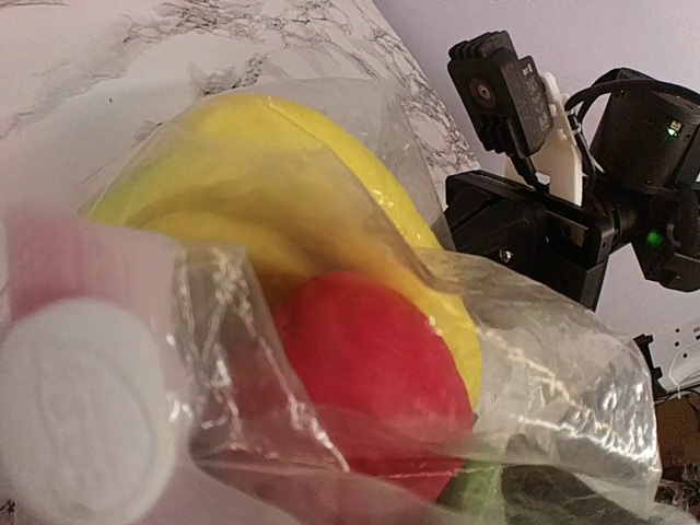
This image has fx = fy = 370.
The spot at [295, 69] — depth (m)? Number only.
0.233
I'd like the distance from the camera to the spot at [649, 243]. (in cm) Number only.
19.8
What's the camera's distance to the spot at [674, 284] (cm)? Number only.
19.0
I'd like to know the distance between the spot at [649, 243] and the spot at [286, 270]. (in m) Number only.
0.243
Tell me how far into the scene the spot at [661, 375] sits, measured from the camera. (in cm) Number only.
31.1
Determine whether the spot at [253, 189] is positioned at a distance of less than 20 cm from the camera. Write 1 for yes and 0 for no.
1
